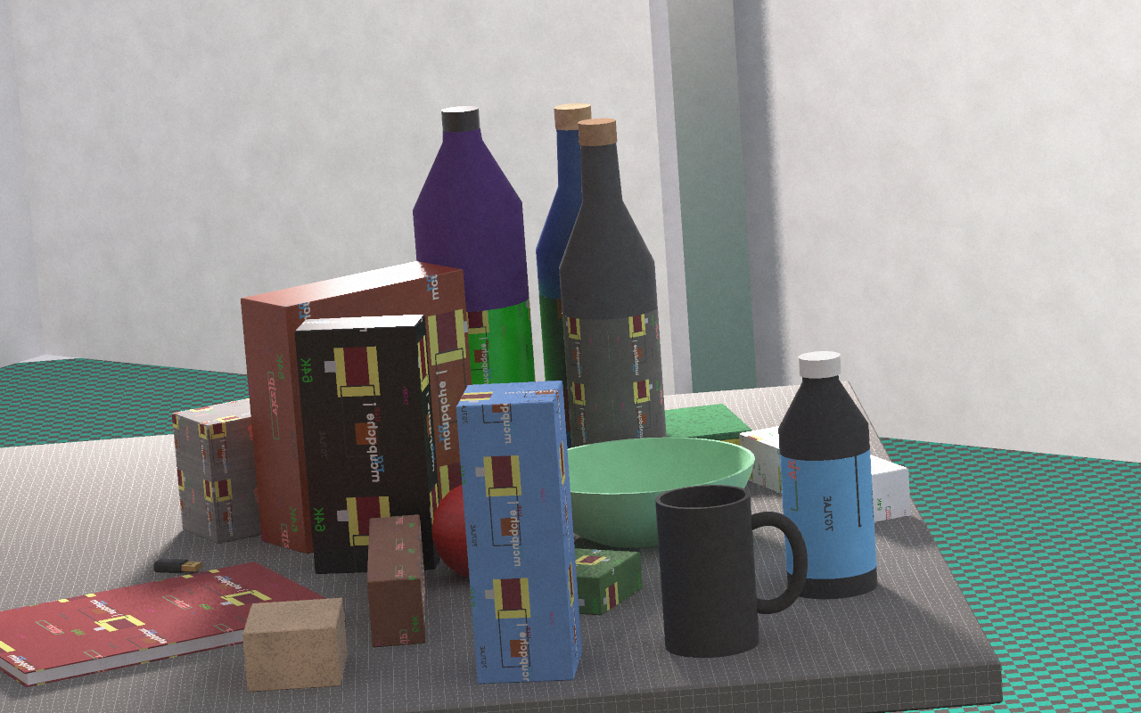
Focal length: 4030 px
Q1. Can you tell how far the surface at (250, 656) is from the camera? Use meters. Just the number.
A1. 2.75

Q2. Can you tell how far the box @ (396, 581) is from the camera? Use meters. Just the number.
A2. 2.83

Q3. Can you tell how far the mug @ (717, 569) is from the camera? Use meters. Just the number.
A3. 2.74

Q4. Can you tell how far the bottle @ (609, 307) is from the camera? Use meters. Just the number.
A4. 3.15

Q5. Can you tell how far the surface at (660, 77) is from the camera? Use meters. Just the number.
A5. 6.38

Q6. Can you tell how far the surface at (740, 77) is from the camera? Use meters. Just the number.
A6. 6.47

